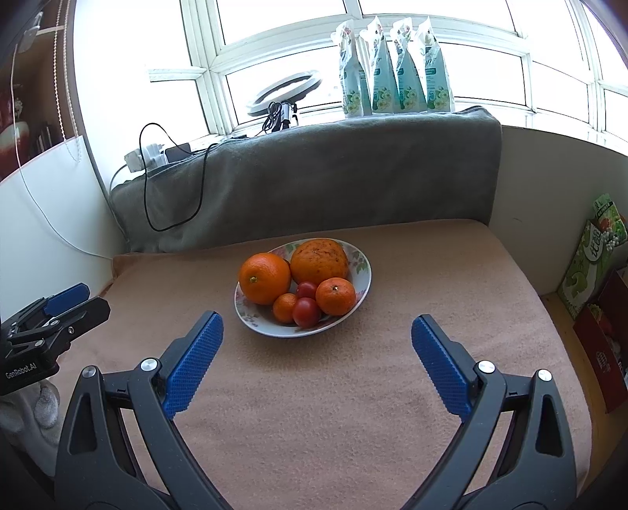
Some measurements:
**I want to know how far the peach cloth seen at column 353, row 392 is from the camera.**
19.5cm

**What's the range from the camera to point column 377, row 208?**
38.5cm

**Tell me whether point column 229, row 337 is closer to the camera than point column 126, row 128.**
Yes

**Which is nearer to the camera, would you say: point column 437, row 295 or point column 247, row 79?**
Point column 437, row 295

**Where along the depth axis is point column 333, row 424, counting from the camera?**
17.2cm

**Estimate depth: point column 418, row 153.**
31.6cm

